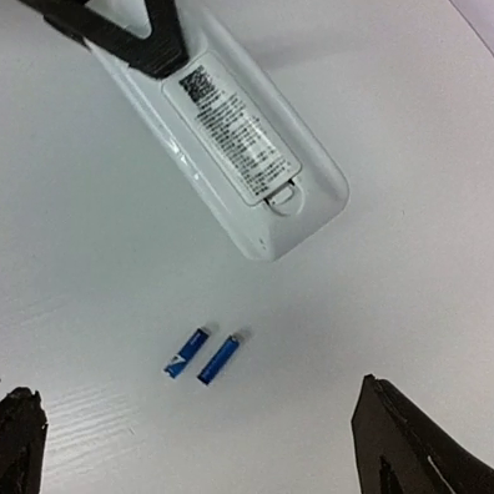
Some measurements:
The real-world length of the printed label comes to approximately 2.1 inches.
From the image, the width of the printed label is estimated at 0.9 inches.
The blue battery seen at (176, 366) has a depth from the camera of 11.9 inches.
